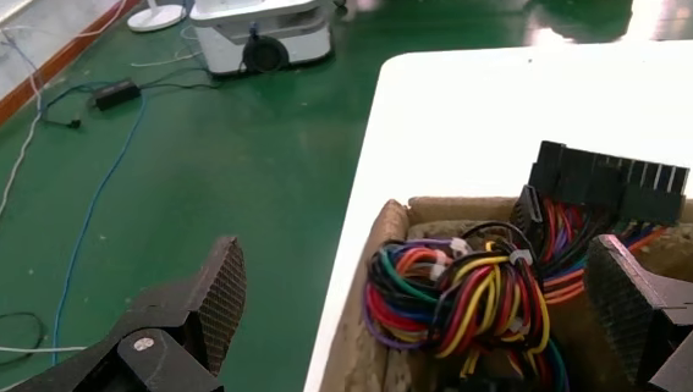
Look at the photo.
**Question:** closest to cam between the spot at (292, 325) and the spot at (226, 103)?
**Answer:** spot at (292, 325)

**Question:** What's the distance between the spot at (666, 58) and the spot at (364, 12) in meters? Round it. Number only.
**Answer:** 2.3

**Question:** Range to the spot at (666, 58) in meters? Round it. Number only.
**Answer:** 0.8

